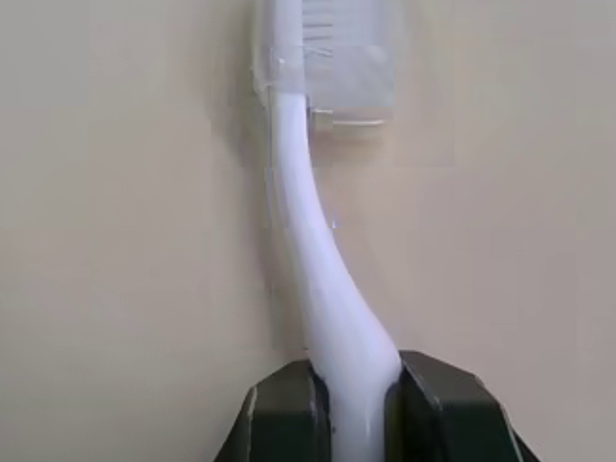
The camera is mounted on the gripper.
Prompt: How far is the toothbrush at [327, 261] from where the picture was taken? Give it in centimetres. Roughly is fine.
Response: 10cm

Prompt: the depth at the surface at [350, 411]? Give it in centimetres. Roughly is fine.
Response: 8cm

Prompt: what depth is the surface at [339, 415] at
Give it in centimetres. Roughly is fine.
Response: 8cm

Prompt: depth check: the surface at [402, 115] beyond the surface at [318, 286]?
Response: yes

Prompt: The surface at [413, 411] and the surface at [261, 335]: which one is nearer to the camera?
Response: the surface at [413, 411]

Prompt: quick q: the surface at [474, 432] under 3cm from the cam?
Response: no

